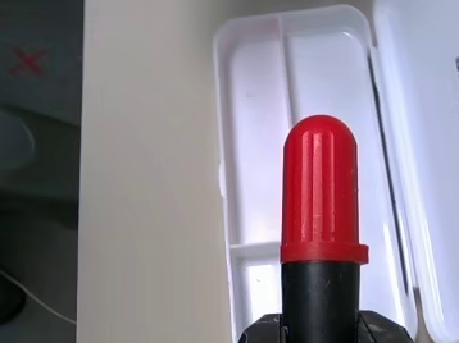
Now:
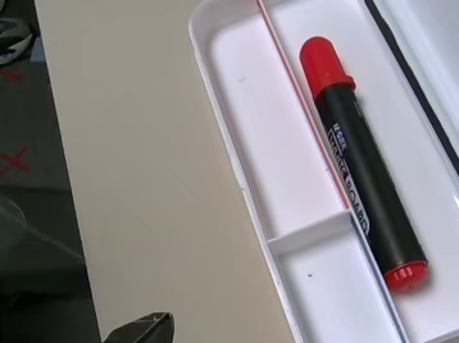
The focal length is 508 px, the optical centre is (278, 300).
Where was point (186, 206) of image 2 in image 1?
[174, 194]
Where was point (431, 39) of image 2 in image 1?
[409, 111]
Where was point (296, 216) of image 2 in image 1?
[261, 229]
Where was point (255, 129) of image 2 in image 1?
[248, 144]
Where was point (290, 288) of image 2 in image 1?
[240, 287]
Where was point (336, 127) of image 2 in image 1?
hidden
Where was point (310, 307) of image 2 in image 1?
[251, 307]
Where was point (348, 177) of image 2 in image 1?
hidden
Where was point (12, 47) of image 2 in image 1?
out of view
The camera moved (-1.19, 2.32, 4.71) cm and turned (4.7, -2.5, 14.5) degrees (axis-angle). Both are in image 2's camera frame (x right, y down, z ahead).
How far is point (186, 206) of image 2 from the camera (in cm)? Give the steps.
Same point in image 1: (174, 194)
Lens distortion: small
Without the rotation = (174, 194) rotated by (-4.7, 2.5, -14.5) degrees = (180, 263)
Disparity in y = 263 - 206 = 57 px
Pixels from centre = 263 - 300 = -37 px
Depth = (focal length * move down - pixels from centre * move ahead) / disparity = (508 * 2.32 - (-37) * 4.71) / 57 = (1178.56 - (-174.27)) / 57 = 1352.83 / 57 = 23.7 cm
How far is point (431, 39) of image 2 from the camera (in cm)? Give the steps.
Same point in image 1: (409, 111)
Lens distortion: small
Without the rotation = (409, 111) rotated by (-4.7, 2.5, -14.5) degrees = (383, 126)
Disparity in y = 126 - 39 = 87 px
Pixels from centre = 126 - 300 = -174 px
Depth = (focal length * move down - pixels from centre * move ahead) / disparity = (508 * 2.32 - (-174) * 4.71) / 87 = (1178.56 - (-819.54)) / 87 = 1998.1 / 87 = 23.0 cm
